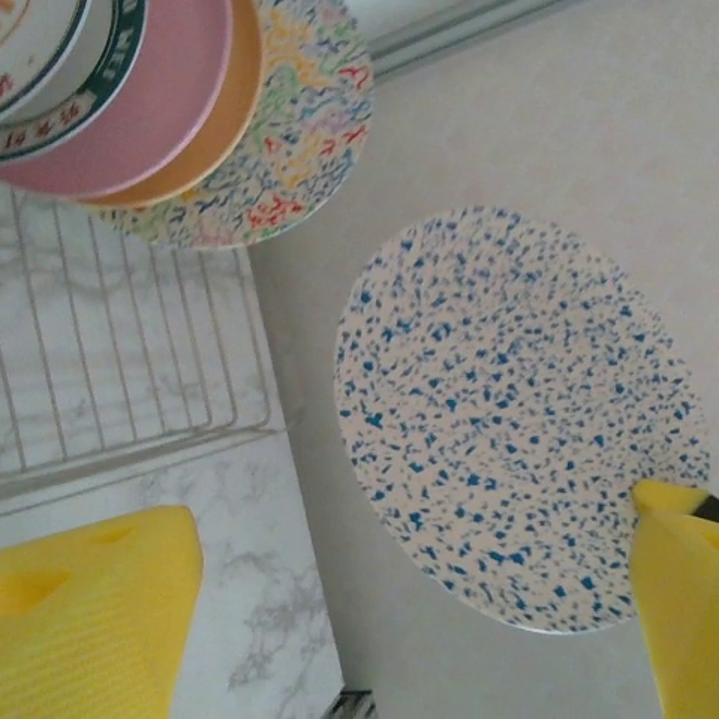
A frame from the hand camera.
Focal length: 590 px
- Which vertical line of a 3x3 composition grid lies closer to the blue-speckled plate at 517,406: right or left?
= right
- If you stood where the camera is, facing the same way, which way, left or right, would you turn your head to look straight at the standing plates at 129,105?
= left
